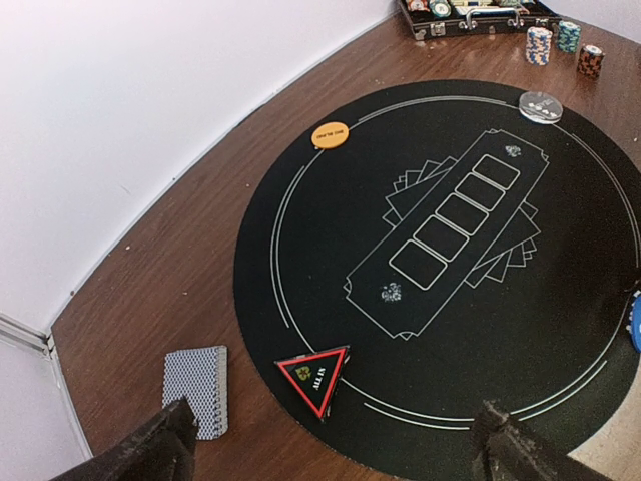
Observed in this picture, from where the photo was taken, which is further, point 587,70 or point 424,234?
point 587,70

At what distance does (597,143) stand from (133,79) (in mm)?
616

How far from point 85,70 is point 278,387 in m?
0.455

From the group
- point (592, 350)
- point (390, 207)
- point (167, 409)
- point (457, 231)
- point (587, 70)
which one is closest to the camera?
point (167, 409)

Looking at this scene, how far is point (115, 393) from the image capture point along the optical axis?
1.042 feet

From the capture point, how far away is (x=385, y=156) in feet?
1.250

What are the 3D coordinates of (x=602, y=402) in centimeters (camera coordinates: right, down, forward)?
(22.0, 12.2, 19.1)

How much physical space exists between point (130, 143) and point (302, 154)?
263 mm

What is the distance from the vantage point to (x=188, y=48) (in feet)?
1.342

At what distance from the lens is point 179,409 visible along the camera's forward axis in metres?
0.086

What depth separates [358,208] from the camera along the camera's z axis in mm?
353

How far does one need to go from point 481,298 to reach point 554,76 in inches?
15.36

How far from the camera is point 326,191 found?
1.240ft

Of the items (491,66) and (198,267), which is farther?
(491,66)

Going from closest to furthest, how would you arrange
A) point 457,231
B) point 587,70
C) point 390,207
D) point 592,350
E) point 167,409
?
point 167,409 → point 592,350 → point 457,231 → point 390,207 → point 587,70

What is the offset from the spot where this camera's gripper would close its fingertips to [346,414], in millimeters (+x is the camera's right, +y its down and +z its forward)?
(13, 80, 159)

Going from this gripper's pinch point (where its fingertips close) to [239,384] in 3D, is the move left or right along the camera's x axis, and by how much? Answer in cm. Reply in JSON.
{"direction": "left", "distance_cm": 8.4}

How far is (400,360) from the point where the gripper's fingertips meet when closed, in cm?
18.3

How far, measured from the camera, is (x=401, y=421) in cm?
23.7

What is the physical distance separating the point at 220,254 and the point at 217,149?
0.202m

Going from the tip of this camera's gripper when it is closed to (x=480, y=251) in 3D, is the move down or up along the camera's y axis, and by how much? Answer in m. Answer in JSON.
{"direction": "up", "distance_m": 0.053}

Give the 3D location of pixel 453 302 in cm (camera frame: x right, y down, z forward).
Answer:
(10.7, 4.4, 27.5)

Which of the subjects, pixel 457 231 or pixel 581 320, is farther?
pixel 457 231

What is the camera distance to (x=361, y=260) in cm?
32.1

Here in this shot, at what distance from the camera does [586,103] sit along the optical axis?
0.347m

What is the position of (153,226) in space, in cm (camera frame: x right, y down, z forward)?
(-25.3, -3.4, 44.1)

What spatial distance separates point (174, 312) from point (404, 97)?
0.407 meters
